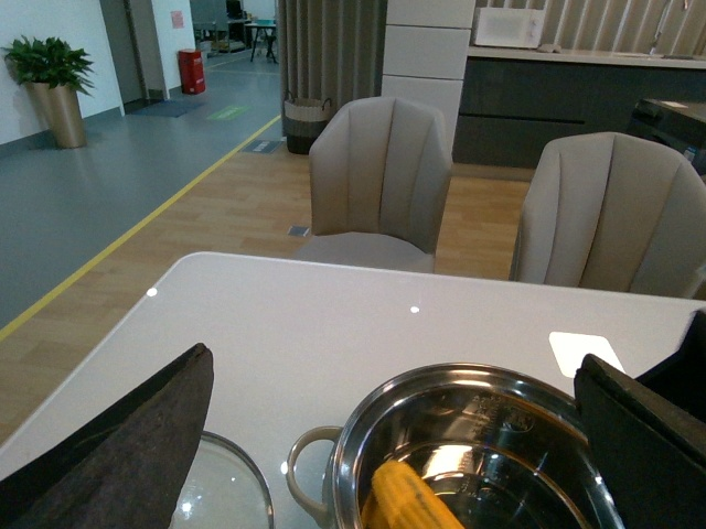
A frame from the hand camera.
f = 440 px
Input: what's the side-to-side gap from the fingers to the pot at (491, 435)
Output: 117mm to the right to line up with the pot at (491, 435).
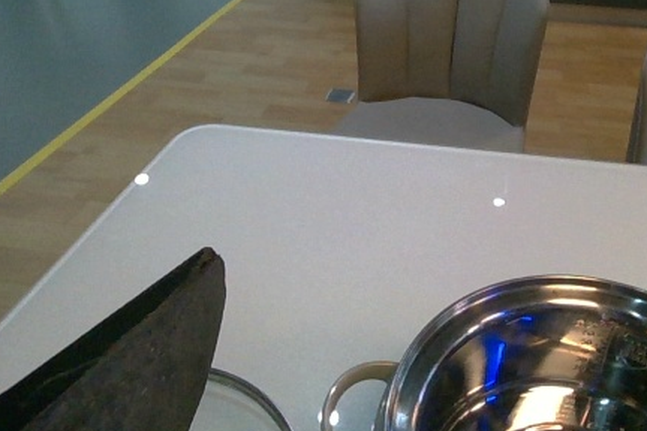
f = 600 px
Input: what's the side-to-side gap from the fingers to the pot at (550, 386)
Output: 83mm to the right to line up with the pot at (550, 386).
